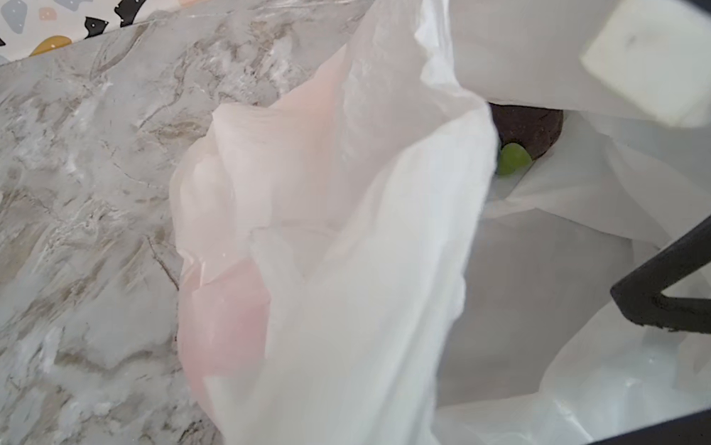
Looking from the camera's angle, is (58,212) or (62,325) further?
(58,212)

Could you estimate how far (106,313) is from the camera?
325 millimetres

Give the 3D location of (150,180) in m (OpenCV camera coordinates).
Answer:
(-0.176, -0.033, 0.388)

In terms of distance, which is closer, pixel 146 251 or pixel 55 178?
pixel 146 251

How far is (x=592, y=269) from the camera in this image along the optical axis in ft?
1.070

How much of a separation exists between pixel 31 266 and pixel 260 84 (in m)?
0.243

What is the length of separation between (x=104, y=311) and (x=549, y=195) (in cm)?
32.2

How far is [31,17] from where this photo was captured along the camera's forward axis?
1.619 ft

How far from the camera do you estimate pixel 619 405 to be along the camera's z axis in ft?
0.896

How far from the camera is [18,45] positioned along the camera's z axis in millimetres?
509

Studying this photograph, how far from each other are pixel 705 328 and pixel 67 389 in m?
0.338

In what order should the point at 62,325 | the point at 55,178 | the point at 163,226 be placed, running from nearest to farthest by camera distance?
1. the point at 62,325
2. the point at 163,226
3. the point at 55,178

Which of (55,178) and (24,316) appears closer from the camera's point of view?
(24,316)

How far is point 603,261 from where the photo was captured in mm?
328

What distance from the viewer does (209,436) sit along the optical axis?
0.926ft

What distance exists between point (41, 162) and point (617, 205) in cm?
46.3

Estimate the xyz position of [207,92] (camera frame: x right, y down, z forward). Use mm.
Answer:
(-145, -117, 442)

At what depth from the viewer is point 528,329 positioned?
307 mm

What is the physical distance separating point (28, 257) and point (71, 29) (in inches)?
12.00

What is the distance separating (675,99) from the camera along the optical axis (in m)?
0.109

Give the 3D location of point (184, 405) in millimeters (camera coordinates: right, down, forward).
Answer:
(-107, 105, 291)

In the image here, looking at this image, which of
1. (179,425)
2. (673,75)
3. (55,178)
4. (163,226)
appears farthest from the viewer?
(55,178)
